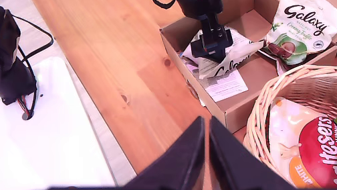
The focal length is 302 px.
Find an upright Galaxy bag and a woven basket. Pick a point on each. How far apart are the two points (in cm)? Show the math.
Upright Galaxy bag: at (302, 27), depth ≈ 47.7 cm
Woven basket: at (272, 94), depth ≈ 34.9 cm
Gap in the image plane ≈ 11.9 cm
Depth gap = 47.7 − 34.9 = 12.8 cm
Straight-line distance = √(gap in the image plane² + depth gap²) = √(11.9² + 12.8²) = 17.5 cm
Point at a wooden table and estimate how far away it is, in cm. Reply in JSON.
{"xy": [91, 7], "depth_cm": 67.3}
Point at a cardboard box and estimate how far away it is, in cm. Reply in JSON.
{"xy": [232, 113], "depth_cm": 40.0}
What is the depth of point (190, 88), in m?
0.503
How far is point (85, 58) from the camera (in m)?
0.580
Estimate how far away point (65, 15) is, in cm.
66.6
